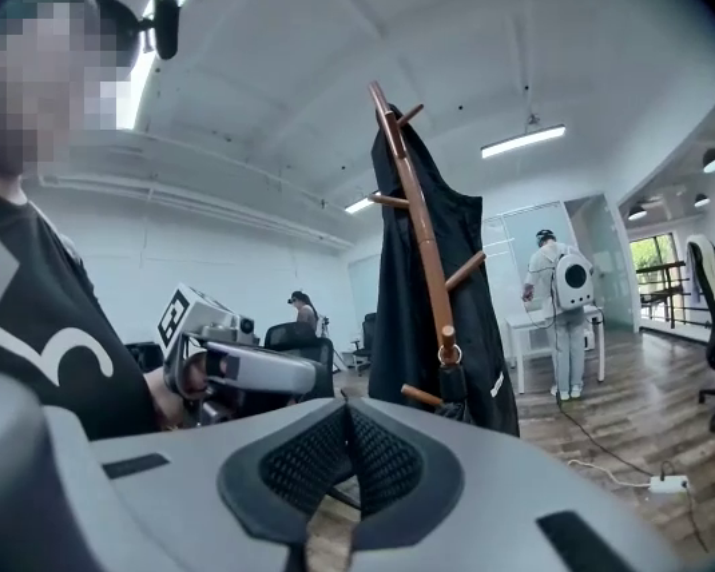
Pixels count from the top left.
Find the depth of the rack at <416, 214>. I need it in feet.
1.2

Depth reading at point <342, 198> (feet)?
13.0

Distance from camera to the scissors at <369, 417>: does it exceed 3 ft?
No scissors in this image.

depth from camera for point <255, 296>
I need it in feet.
9.9

